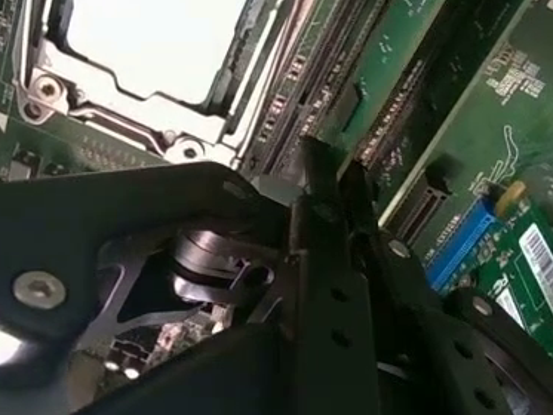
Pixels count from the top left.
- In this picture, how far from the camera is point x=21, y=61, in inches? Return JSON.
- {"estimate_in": 6.9}
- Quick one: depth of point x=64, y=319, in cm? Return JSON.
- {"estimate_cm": 7.2}
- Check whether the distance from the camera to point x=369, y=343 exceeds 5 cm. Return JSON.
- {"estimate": true}
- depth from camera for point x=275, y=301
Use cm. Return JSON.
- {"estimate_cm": 10.3}
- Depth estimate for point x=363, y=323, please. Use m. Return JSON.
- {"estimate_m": 0.091}
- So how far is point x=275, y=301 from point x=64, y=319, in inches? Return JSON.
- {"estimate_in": 1.6}
